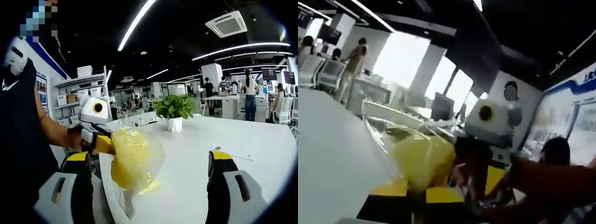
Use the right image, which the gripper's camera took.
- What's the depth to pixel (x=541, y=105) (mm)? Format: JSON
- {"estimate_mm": 3507}
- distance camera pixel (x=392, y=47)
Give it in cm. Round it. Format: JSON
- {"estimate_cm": 465}
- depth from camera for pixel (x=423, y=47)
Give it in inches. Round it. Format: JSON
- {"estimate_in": 178}
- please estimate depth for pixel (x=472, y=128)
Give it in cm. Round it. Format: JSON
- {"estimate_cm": 26}
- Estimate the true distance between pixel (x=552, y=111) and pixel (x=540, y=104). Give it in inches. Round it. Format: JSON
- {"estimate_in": 40}
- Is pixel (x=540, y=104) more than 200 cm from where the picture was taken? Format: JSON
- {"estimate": true}
